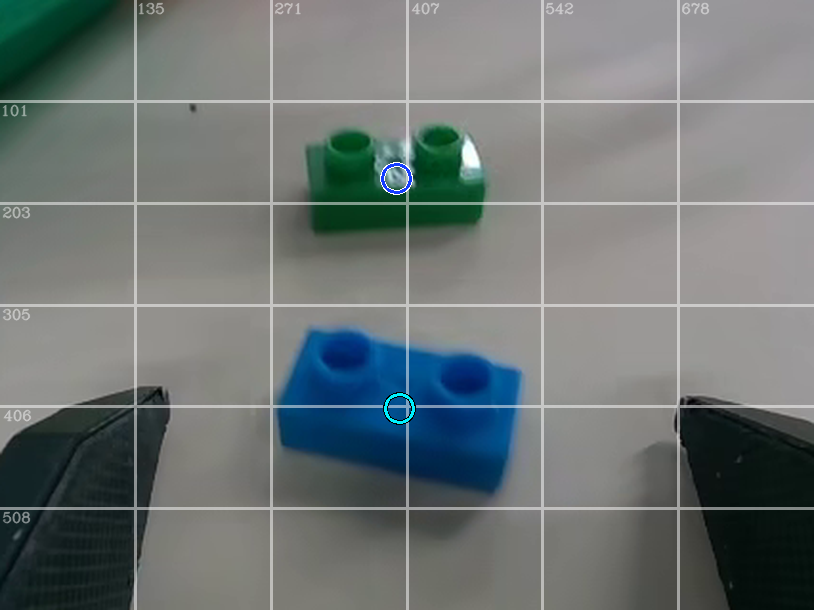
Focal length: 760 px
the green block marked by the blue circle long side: 0.03 m
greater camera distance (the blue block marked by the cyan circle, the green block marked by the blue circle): the green block
